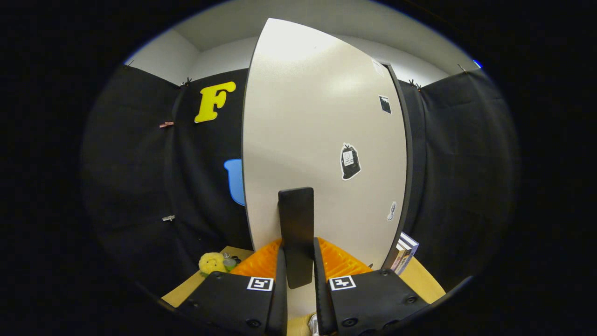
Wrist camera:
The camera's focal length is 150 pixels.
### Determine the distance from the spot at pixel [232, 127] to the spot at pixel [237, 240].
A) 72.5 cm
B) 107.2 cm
A

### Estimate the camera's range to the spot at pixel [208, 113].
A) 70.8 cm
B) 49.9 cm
A

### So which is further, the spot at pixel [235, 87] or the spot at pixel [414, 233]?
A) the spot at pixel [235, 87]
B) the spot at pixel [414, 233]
B

